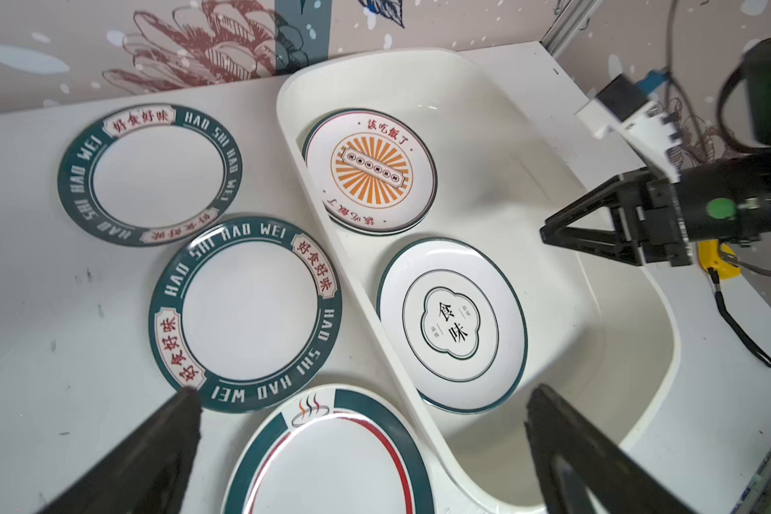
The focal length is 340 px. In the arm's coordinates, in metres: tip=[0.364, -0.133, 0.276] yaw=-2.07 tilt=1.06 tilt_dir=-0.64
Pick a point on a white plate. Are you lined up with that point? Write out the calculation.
White plate: pixel (450, 310)
Going straight down, the gripper lands at: (294, 427)
Error right in the picture ≈ 0.168 m
Error up in the picture ≈ 0.111 m
Picture right, in the arm's axes = (cos(yaw), sin(yaw)) = (cos(-2.07), sin(-2.07)) = (-0.479, -0.878)
Picture up, in the arm's axes = (-sin(yaw), cos(yaw)) = (0.878, -0.479)
Move = error right * picture right + error up * picture up = 0.168 * (-0.479, -0.878) + 0.111 * (0.878, -0.479) = (0.017, -0.201) m
New position = tip + move = (0.364, -0.133) + (0.017, -0.201) = (0.381, -0.334) m
Distance to move = sqrt(0.017^2 + (-0.201)^2) = 0.202 m
Lined up (within 0.02 m)? 0.202 >= 0.02, so no
